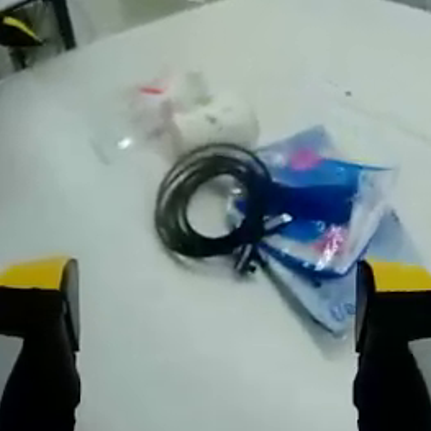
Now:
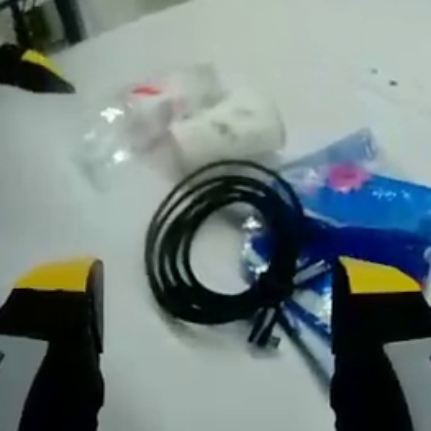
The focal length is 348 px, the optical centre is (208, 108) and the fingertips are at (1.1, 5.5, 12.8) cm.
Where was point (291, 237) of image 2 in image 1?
[262, 198]
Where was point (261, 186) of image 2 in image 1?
[242, 163]
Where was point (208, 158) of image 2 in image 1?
[201, 141]
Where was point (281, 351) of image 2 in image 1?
[256, 277]
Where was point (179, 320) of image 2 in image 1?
[178, 258]
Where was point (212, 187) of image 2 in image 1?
[204, 164]
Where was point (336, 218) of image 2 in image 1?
[294, 182]
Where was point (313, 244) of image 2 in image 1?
[277, 201]
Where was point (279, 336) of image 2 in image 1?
[254, 267]
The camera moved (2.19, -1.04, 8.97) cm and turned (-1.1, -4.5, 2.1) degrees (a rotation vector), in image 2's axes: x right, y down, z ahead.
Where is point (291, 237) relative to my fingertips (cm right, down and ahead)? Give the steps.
In image 1: (262, 198)
Lens distortion: too large to triangulate
Depth ~ 19.3 cm
Right of the camera ~ 5.0 cm
Down from the camera ~ 7.7 cm
Offset = (right, down, depth) - fingertips = (5.0, 7.7, 19.3) - (1.1, 5.5, 12.8) = (3.9, 2.2, 6.5) cm
Between the fingers? no
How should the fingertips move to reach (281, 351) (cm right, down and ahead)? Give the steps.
In image 1: (256, 277)
Lens distortion: too large to triangulate
Depth ~ 16.1 cm
Right of the camera ~ 4.2 cm
Down from the camera ~ 14.0 cm
Offset = (right, down, depth) - fingertips = (4.2, 14.0, 16.1) - (1.1, 5.5, 12.8) = (3.1, 8.5, 3.3) cm
Between the fingers? no
